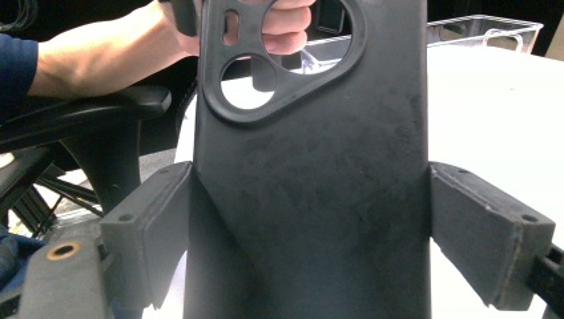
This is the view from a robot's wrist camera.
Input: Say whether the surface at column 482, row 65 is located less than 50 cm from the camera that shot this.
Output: Yes
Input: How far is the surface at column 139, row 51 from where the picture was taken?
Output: Roughly 32.7 cm from the viewpoint.
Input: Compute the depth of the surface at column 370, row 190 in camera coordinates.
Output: The camera is 8.3 cm from the surface at column 370, row 190.
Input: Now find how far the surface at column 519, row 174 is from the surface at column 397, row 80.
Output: Roughly 21.8 cm in a straight line.
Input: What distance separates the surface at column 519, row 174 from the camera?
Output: About 23.0 cm.
